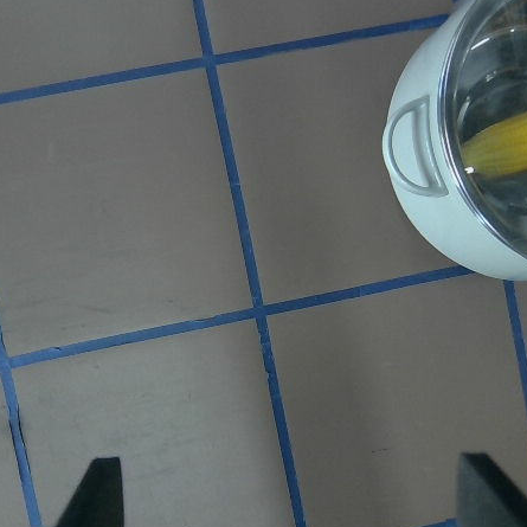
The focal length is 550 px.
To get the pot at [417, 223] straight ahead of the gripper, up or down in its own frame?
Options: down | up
up
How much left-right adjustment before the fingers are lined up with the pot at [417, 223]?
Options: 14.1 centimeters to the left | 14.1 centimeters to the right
14.1 centimeters to the right
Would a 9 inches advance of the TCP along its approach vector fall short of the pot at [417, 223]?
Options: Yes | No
Yes
